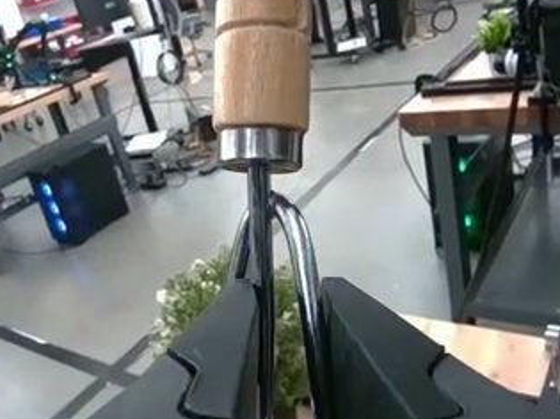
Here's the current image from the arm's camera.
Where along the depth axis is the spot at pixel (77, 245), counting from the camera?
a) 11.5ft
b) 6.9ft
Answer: a) 11.5ft
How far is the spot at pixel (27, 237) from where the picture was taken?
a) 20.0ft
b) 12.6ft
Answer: b) 12.6ft
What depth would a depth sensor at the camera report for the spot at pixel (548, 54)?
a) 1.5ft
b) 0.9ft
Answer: a) 1.5ft
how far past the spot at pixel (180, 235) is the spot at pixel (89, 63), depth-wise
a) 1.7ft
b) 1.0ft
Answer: a) 1.7ft
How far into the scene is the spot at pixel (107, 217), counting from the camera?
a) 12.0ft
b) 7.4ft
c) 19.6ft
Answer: a) 12.0ft
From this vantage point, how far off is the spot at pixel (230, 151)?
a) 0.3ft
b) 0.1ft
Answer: a) 0.3ft
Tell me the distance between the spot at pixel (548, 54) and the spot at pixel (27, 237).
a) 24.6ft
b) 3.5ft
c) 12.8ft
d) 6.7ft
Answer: c) 12.8ft
